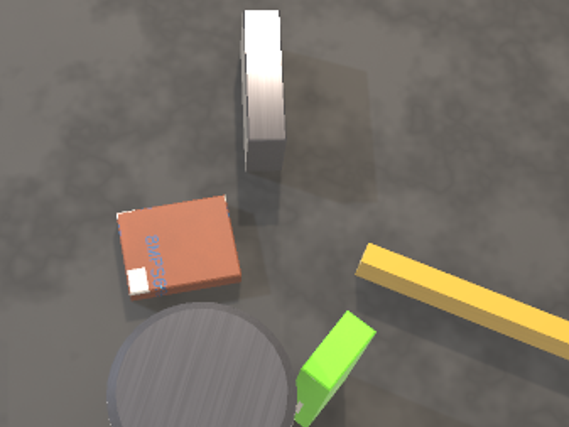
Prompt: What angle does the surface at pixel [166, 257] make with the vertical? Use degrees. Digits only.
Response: 90

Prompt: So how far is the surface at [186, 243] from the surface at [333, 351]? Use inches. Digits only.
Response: 5

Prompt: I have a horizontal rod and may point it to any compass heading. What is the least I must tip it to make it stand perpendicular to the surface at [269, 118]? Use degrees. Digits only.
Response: 90

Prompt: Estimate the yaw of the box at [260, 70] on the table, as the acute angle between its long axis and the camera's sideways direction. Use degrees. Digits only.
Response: 87

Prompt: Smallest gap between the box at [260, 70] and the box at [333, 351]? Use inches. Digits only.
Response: 4

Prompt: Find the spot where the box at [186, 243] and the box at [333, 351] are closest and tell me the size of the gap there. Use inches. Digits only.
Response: 2

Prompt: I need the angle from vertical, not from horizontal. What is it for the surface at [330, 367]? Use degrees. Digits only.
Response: 90

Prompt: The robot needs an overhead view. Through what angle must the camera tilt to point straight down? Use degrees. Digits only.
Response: 23

